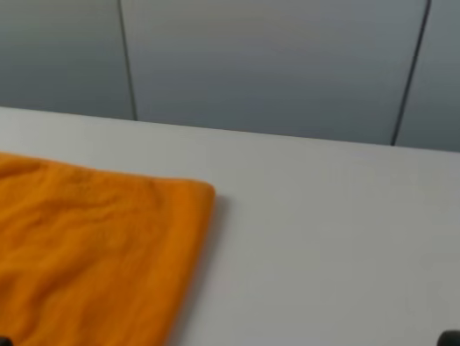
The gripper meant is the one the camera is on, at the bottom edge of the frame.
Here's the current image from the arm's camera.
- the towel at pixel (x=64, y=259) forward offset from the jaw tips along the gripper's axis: 32.9 cm.
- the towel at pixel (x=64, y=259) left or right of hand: Left.
